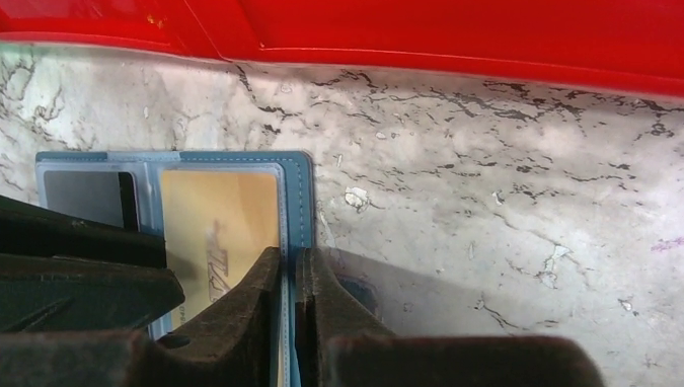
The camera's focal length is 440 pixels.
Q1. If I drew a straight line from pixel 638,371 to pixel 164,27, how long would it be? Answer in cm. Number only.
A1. 15.3

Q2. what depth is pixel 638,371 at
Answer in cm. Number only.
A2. 11.4

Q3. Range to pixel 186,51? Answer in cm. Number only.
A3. 12.1

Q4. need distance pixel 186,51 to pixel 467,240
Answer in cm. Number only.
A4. 9.6

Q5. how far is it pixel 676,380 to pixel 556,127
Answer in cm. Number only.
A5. 6.9

